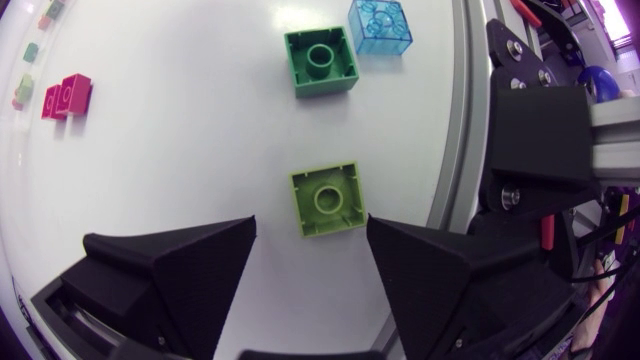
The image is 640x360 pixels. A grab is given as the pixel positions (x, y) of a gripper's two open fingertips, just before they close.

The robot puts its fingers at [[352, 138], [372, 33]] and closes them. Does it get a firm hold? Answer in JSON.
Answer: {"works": false, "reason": "slips"}

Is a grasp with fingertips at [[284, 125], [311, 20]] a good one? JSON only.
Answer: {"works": true}

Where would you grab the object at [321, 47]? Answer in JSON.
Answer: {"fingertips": [[256, 77], [379, 72]]}

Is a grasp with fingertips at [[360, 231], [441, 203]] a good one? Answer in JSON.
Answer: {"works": false, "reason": "finger_hits_object"}

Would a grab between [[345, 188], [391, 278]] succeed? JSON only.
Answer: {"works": false, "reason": "finger_hits_object"}

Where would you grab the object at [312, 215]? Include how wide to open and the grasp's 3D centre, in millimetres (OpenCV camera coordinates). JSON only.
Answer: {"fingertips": [[274, 205], [374, 184]], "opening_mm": 55, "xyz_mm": [8, 17, 119]}

